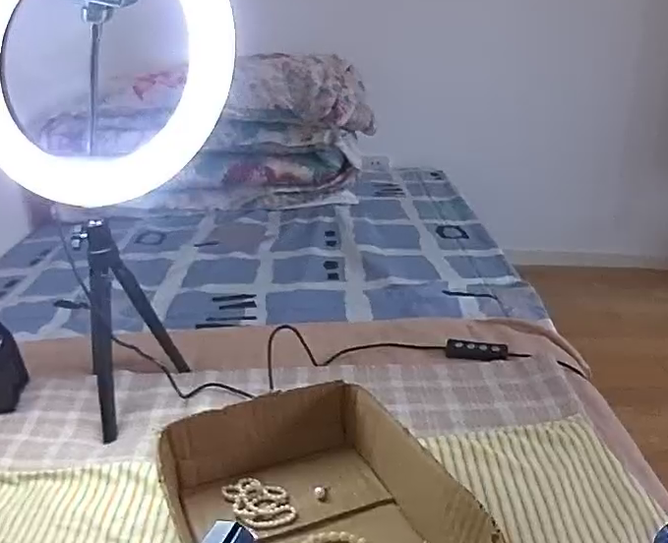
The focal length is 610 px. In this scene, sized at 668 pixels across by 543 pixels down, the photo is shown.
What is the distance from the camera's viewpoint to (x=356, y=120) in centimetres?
123.9

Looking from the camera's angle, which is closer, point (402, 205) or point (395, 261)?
point (395, 261)

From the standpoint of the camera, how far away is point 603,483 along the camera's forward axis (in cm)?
43.4

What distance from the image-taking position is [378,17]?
5.249ft

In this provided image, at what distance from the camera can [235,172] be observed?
1.28 metres

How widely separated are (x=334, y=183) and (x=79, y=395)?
816 mm

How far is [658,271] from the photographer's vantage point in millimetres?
1835

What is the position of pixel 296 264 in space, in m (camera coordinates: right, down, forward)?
(-0.061, -0.013, 0.991)

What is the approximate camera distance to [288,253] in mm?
1045

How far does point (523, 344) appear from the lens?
0.68 metres

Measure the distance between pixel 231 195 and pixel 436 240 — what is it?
1.522 feet

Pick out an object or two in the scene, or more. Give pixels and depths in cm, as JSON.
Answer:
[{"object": "cardboard box", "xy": [467, 500], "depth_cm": 35.7}]

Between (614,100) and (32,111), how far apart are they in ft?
5.40

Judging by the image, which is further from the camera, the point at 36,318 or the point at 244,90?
the point at 244,90

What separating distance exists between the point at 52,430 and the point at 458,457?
1.299ft

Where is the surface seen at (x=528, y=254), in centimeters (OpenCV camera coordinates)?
(61.2, -6.3, 185.5)

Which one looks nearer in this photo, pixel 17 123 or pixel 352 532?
pixel 352 532

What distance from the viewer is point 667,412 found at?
108.2 cm
